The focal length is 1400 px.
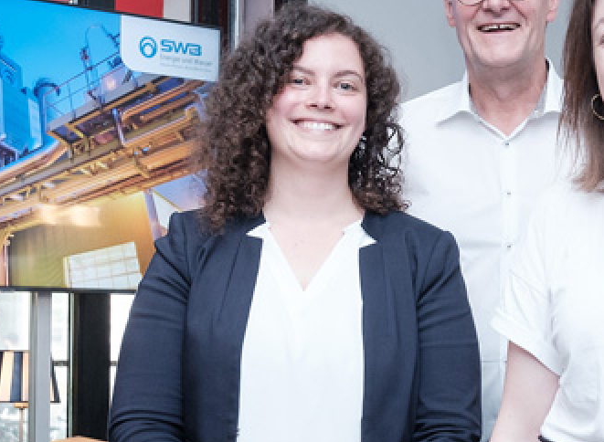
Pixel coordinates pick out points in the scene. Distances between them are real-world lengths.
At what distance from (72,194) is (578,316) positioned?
269 centimetres

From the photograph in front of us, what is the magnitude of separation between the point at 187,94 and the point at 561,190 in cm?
275

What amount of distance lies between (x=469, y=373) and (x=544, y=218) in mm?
410

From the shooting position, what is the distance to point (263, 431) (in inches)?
78.9

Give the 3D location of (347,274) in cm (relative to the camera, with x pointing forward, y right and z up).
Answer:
(211, 7, -8)

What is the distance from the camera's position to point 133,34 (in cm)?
430

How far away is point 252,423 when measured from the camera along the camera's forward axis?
2.01 meters

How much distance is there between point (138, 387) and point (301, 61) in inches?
21.8

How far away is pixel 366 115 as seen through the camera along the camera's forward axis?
2266mm

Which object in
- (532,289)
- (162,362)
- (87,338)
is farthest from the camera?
(87,338)

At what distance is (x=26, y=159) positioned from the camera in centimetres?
403

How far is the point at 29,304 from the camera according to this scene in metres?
4.52

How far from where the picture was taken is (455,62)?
5.03 metres

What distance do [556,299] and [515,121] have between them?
2.39ft

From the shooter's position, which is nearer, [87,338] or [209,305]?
[209,305]

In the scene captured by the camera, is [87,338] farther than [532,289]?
Yes

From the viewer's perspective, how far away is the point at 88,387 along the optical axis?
4.78m

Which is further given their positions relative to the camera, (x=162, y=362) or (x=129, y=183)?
(x=129, y=183)

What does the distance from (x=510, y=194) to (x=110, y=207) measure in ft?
6.88

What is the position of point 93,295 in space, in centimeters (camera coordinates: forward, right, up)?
(472, -68, -25)

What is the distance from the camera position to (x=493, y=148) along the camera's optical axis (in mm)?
2353

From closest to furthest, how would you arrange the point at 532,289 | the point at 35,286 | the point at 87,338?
the point at 532,289
the point at 35,286
the point at 87,338

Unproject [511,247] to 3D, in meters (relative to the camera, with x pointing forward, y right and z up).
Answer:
(2.30, 0.35, -0.04)
